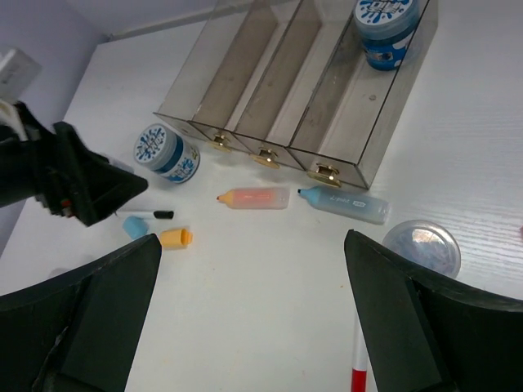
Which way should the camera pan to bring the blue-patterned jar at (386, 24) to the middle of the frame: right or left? Right.
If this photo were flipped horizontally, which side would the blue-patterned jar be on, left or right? Left.
